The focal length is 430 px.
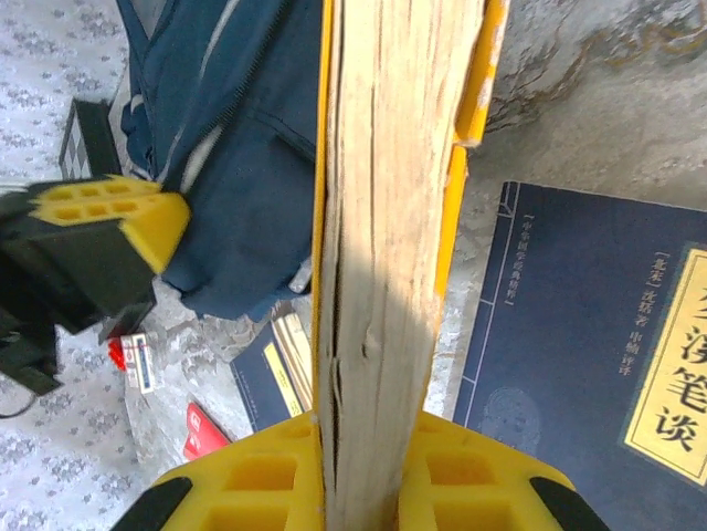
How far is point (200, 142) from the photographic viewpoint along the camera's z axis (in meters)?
0.214

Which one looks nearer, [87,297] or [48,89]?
[87,297]

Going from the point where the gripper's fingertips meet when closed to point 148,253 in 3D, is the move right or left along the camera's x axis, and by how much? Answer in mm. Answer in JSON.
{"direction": "left", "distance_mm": 103}

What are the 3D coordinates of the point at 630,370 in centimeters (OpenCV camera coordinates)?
(12.3, 4.6, 19.1)

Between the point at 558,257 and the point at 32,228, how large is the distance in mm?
243

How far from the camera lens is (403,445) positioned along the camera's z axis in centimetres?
6.0

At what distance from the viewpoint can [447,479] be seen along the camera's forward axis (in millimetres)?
73

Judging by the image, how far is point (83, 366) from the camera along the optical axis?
803 mm

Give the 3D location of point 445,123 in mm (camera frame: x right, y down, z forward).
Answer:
(11, -17, 52)

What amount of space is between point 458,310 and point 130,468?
0.793m

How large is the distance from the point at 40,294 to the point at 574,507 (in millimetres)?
230

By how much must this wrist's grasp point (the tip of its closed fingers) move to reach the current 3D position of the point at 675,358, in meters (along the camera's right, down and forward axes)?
(0.132, 0.003, 0.084)

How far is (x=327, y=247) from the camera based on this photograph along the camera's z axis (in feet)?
0.177

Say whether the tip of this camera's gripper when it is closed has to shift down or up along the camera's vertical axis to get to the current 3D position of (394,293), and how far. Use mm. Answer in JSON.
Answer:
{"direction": "up", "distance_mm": 32}

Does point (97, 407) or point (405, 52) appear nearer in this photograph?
point (405, 52)

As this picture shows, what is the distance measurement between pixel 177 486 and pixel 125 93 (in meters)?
0.722

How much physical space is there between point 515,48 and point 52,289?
0.260 m

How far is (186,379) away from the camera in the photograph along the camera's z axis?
0.573 m

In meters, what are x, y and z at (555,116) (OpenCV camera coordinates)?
(0.099, -0.074, 0.213)

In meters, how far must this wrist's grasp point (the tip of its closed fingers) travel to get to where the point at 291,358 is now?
0.286

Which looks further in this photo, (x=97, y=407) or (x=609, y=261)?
(x=97, y=407)

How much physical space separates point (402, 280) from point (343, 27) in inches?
1.20

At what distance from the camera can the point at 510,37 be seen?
0.737 feet

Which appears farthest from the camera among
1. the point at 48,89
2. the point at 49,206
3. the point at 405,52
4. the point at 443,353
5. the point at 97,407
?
the point at 97,407

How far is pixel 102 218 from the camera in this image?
0.655 feet

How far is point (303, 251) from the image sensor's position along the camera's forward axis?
0.806 ft

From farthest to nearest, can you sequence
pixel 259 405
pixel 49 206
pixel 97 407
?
pixel 97 407 > pixel 259 405 > pixel 49 206
